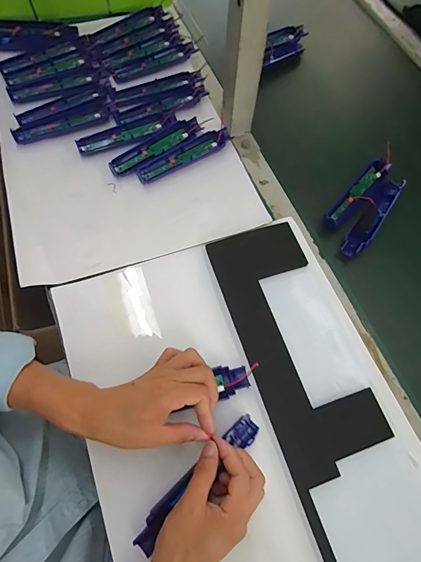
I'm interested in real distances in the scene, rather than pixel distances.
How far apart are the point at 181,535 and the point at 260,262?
1.098 feet

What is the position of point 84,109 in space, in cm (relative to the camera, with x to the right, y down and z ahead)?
(-21.6, -29.3, 58.8)

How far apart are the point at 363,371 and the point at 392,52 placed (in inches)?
28.80

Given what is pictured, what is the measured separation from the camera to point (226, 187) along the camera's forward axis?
0.55 m

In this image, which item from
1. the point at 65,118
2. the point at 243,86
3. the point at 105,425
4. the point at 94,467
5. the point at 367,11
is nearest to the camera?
the point at 105,425

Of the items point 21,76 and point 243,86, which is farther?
point 21,76

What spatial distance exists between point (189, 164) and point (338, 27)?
583 mm

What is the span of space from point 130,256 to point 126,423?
9.39 inches

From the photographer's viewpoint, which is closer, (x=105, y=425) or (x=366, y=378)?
(x=105, y=425)

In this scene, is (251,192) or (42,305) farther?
(42,305)

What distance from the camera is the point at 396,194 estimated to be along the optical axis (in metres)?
0.56

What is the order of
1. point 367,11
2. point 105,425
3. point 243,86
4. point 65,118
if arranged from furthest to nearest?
1. point 367,11
2. point 65,118
3. point 243,86
4. point 105,425

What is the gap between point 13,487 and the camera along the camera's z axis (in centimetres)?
30.0

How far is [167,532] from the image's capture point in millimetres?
315

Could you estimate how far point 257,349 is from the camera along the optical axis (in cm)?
44.9

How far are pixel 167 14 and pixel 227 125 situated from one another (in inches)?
13.36

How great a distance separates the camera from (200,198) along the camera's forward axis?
1.779ft

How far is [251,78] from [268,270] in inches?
11.39

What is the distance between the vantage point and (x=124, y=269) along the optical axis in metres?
0.49

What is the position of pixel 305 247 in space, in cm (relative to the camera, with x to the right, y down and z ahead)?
(14.2, -5.0, 51.6)

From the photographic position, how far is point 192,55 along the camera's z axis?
678 millimetres

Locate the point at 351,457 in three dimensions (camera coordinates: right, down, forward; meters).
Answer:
(0.163, 0.205, 0.398)

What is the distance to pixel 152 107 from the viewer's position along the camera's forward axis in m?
0.60
